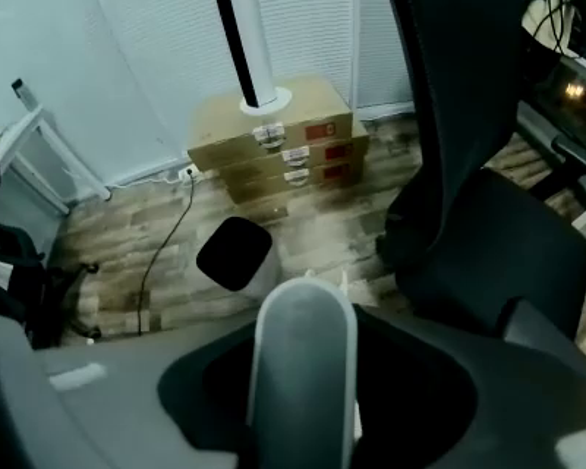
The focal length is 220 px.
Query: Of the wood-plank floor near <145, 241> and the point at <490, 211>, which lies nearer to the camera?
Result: The point at <490, 211>.
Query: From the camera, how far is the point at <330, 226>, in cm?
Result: About 100.9 cm.
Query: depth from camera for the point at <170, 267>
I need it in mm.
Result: About 1043 mm.
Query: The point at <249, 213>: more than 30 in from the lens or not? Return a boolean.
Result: True
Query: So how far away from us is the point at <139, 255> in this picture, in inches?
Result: About 43.2 in.
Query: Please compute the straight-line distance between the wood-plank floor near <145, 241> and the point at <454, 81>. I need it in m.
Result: About 1.400 m.
